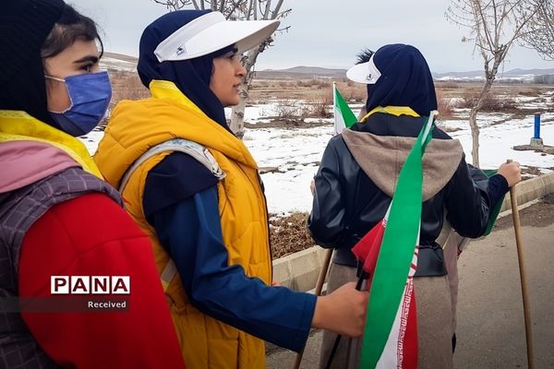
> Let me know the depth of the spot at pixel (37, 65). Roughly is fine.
I'd say 54 in.
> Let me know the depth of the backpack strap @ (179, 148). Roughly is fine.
I'd say 60 in.
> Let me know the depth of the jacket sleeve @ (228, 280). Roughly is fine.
I'd say 59 in.
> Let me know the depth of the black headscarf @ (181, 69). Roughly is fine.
I'd say 67 in.
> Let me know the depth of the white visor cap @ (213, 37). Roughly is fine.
I'd say 67 in.
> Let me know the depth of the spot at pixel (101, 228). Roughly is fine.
I'd say 50 in.
